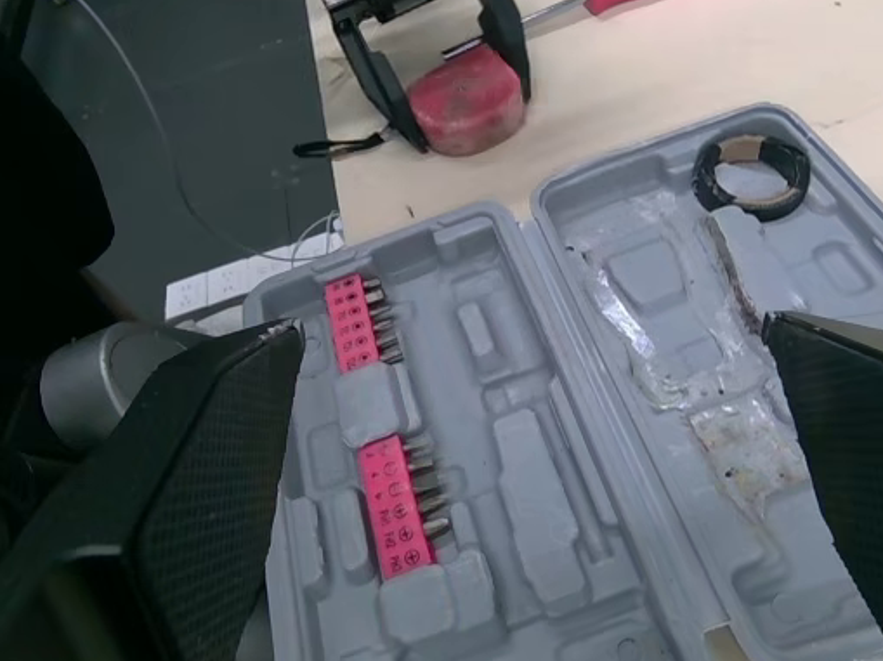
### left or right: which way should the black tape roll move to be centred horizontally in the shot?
left

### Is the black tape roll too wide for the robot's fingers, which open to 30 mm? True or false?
true

